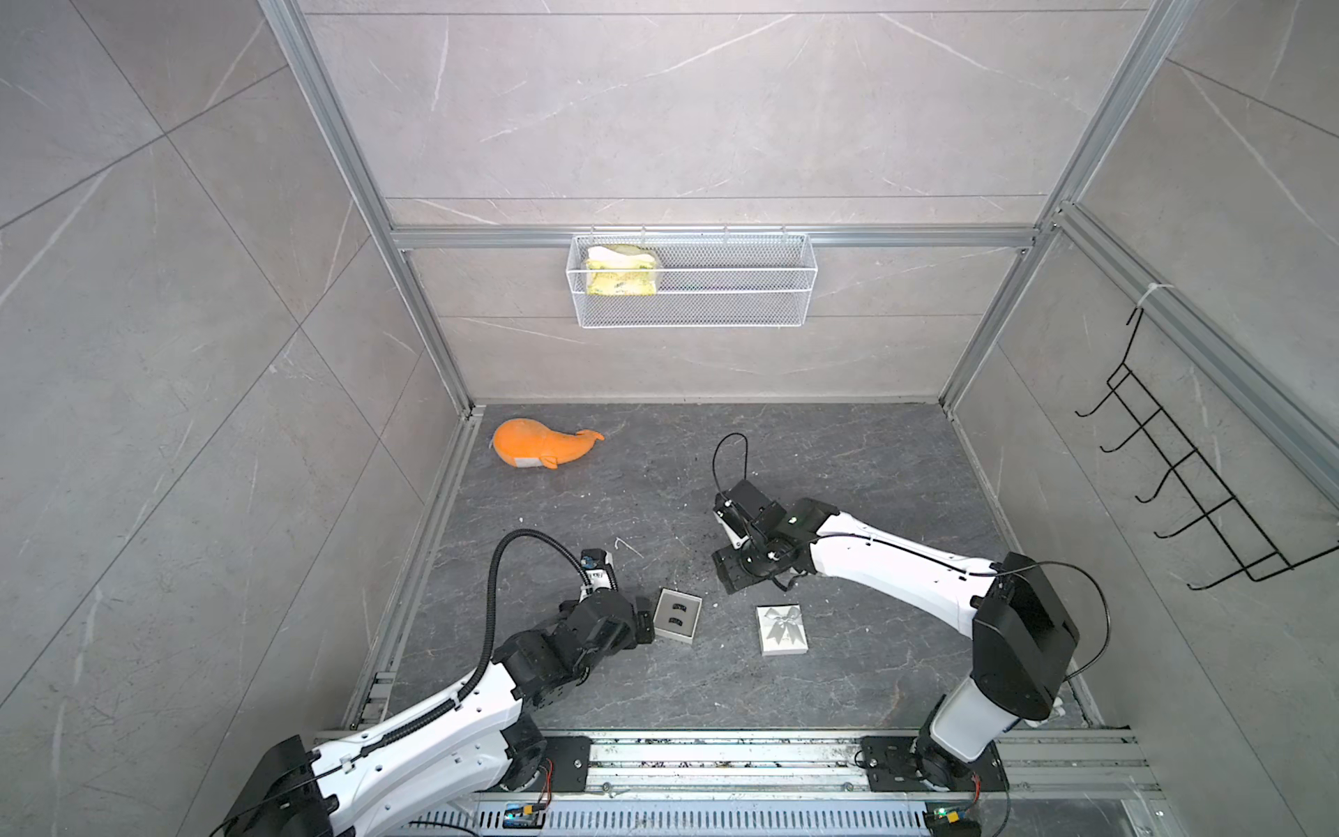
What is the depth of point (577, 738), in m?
0.771
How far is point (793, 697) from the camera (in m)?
0.812
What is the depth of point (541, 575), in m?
0.952
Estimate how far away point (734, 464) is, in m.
1.109
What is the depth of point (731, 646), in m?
0.863
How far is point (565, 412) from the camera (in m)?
1.212
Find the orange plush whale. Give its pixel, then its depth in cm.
(527, 443), 105.6 cm
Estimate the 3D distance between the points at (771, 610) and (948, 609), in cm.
42.1
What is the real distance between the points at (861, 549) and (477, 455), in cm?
87.7
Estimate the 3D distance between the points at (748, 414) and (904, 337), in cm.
38.3
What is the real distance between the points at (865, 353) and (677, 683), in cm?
80.4
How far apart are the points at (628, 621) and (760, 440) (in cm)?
62.5
